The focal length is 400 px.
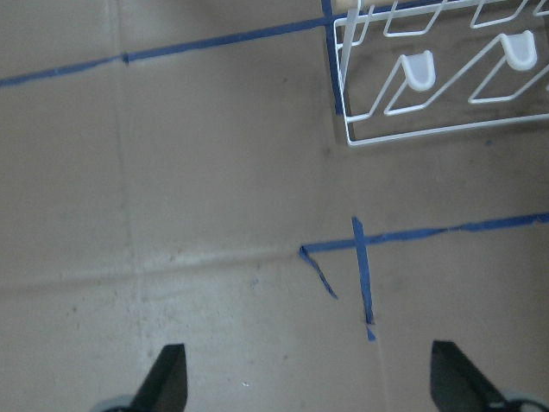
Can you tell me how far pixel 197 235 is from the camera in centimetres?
44.7

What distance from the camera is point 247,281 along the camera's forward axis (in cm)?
43.8

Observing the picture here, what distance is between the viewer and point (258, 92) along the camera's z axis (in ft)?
1.46

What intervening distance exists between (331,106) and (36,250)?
0.38m

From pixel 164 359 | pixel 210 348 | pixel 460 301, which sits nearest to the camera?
pixel 164 359

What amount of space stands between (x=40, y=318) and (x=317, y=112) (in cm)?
39.5

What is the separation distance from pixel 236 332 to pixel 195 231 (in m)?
0.12

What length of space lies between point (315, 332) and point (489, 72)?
12.92 inches

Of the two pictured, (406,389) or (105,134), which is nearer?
(406,389)

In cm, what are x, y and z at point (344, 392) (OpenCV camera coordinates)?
(7.4, 19.5, 41.9)

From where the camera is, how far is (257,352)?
43.2 centimetres

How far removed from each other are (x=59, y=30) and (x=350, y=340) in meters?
0.49

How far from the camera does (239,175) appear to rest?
444 mm

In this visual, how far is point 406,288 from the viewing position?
1.367ft

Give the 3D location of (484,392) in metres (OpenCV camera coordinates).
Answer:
(0.058, 0.052, 0.110)

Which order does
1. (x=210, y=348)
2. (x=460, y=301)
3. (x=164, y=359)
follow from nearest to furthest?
(x=164, y=359), (x=460, y=301), (x=210, y=348)

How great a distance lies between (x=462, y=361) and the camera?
127 millimetres

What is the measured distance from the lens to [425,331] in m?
0.41

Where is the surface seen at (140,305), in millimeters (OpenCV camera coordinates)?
(-151, 111, 451)

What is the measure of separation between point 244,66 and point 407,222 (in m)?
0.25

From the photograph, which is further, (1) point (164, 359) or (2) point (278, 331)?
(2) point (278, 331)

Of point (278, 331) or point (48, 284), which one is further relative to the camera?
point (48, 284)

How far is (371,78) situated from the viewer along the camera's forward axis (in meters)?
0.43
